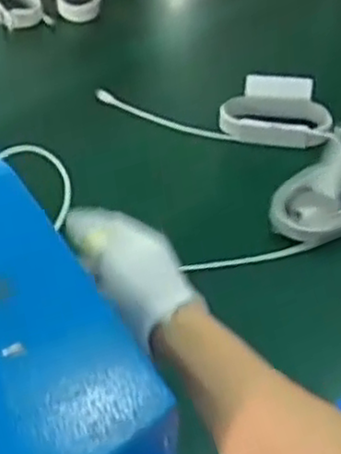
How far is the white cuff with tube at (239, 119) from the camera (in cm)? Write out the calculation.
Opposite edges: (96, 99), (328, 110)
True size ≈ 29.1 cm
Size in the image = √((328 - 96)² + (110 - 99)²) = 232 px
Focal length ≈ 730 px
Depth = focal length × true size / size in the image = 730 × 29.1 / 232 = 91.6 cm
